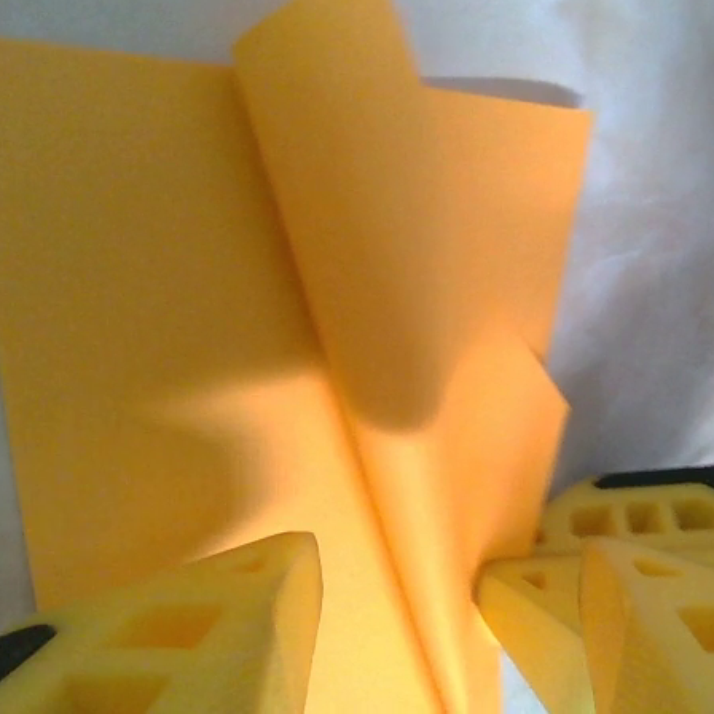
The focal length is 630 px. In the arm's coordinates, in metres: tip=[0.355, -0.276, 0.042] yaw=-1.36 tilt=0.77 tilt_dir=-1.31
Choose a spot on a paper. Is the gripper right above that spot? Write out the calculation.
Paper: pixel (185, 419)
Where the gripper would land: (358, 495)
Gap right in the picture ~ -0.025 m
Gap up in the picture ~ 0.023 m
Picture right, in the arm's axes = (cos(yaw), sin(yaw)) = (cos(-1.36), sin(-1.36)) = (0.209, -0.978)
Picture up, in the arm's axes = (-sin(yaw), cos(yaw)) = (0.978, 0.209)
Move = gap right * picture right + gap up * picture up = -0.025 * (0.209, -0.978) + 0.023 * (0.978, 0.209) = (0.017, 0.029) m
Target = tip + move = (0.355, -0.276) + (0.017, 0.029) = (0.372, -0.247) m
Length of the move = sqrt(0.017**2 + 0.029**2) = 0.034 m
Lined up (within 0.02 m)? 0.034 >= 0.02, so no
